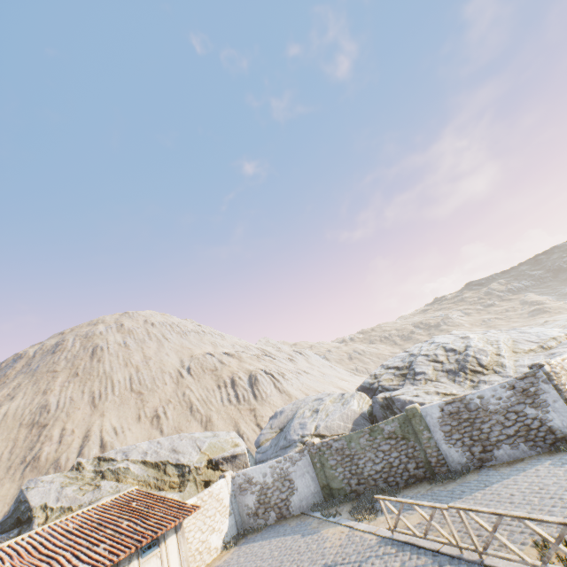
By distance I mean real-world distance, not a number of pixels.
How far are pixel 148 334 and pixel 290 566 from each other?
70253mm

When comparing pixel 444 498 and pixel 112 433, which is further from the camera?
pixel 112 433

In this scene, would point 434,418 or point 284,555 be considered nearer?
point 284,555

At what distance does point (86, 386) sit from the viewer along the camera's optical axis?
49.6 meters

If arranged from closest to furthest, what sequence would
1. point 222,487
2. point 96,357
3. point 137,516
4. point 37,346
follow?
1. point 137,516
2. point 222,487
3. point 96,357
4. point 37,346

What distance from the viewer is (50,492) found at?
17531 mm

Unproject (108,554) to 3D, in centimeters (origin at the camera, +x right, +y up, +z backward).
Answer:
(-539, -834, -873)

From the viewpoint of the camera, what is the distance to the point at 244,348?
258 ft

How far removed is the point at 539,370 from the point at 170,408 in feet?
150

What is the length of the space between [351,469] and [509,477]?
24.0ft

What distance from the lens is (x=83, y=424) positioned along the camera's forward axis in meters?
40.7

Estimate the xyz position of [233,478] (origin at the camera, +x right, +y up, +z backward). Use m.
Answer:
(-3.13, -12.21, -17.72)

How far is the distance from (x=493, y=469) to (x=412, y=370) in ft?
34.2

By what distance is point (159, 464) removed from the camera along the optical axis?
64.0ft

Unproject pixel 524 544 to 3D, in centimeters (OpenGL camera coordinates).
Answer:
(633, -687, -746)

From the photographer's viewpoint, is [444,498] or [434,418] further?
[434,418]

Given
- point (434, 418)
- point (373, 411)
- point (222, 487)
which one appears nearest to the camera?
point (434, 418)

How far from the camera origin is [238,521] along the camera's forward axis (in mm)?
16719

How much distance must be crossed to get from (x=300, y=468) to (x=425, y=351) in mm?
15487

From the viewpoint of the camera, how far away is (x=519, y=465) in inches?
460

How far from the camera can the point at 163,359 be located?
200 feet

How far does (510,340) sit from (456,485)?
17.1m

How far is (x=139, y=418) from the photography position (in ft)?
139
